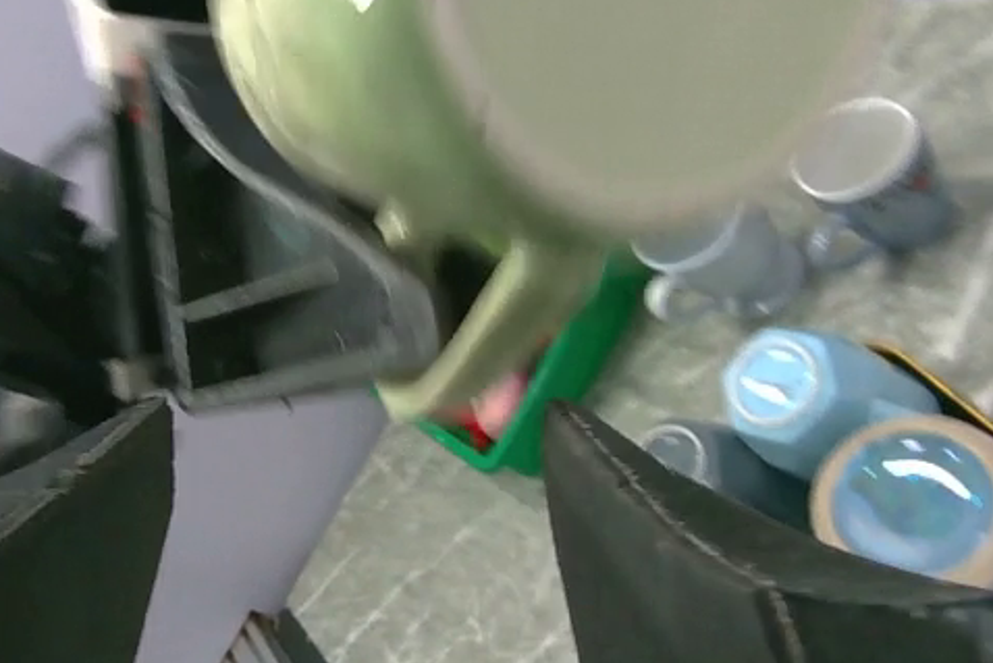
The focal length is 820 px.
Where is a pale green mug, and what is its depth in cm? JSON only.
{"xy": [543, 40], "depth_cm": 9.5}
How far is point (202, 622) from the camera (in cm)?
86.2
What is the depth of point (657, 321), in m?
0.655
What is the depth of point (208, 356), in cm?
20.2
